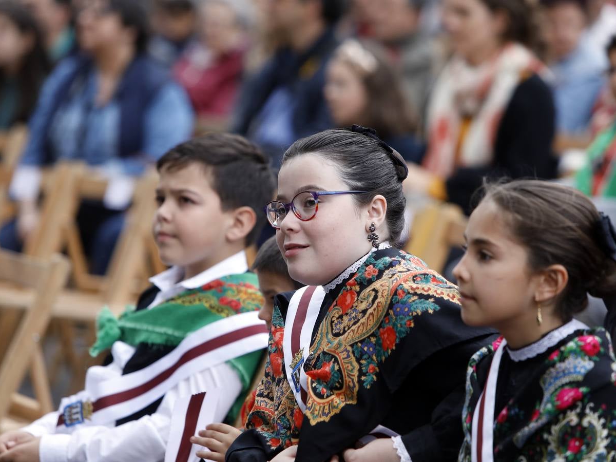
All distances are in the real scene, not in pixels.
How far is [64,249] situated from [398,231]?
7.24m

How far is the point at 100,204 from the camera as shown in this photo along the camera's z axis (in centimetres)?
1103

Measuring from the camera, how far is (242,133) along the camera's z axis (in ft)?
40.8

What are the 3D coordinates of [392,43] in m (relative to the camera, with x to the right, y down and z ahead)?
(0.56, -1.25, 12.90)

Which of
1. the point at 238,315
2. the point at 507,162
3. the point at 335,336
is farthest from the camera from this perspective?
the point at 507,162

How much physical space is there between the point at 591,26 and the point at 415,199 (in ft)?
12.6

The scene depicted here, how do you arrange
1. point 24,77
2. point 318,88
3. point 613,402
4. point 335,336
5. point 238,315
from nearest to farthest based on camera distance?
point 613,402 → point 335,336 → point 238,315 → point 318,88 → point 24,77

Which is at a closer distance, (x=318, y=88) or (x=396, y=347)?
(x=396, y=347)

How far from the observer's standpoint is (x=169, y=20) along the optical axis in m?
16.5

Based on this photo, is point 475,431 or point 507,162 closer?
point 475,431

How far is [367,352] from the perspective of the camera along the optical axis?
390cm

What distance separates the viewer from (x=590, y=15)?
41.5 ft

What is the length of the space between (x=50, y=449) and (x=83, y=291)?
16.3 feet

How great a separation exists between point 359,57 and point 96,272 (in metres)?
2.01

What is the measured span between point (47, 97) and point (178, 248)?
7.30 m

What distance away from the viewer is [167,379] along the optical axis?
510 centimetres

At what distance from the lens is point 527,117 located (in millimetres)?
8846

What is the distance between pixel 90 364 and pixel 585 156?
380cm

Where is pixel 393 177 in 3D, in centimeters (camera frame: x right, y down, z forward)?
(19, -12, 426)

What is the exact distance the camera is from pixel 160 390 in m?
5.10

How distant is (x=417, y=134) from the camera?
38.1ft

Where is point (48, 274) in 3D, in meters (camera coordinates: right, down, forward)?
(-0.88, 0.15, 6.56)
